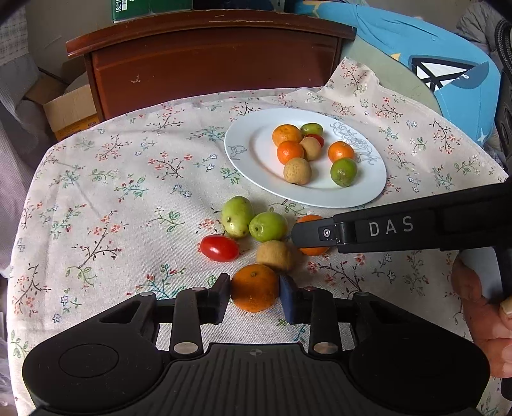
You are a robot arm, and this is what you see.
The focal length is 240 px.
Prompt: Versus the cardboard box seen at (70,109), is the red tomato seen at (219,248) further right or further left in the image?
A. right
B. left
Response: A

Prompt: What should the robot do to move the brown longan seen at (275,256) to where the brown wooden headboard seen at (211,64) is? Give the distances along the camera's left/right, up/down and forward/back.
A. 8.5 centimetres to the right / 27.1 centimetres up / 14.2 centimetres forward
B. 8.5 centimetres to the right / 27.1 centimetres down / 14.2 centimetres forward
C. 8.5 centimetres to the left / 27.1 centimetres down / 14.2 centimetres forward
D. 8.5 centimetres to the left / 27.1 centimetres up / 14.2 centimetres forward
Response: D

Prompt: Does the red tomato seen at (219,248) have a width below 3.8 centimetres?
A. Yes
B. No
Response: A

Prompt: For a robot that picked up the white plate seen at (243,150), which way would it carry it to reach the cardboard box seen at (70,109), left or right in the frame?
A. right
B. left
Response: B

Prompt: Imagine the robot picked up the cardboard box seen at (70,109) and placed it at the red tomato seen at (219,248). Would it have moved the object closer to the camera or farther from the camera?
A. closer
B. farther
Response: A

Prompt: Which is it for the brown longan to reach the white plate seen at (243,150): farther from the camera, or closer to it?
A. farther
B. closer
Response: A

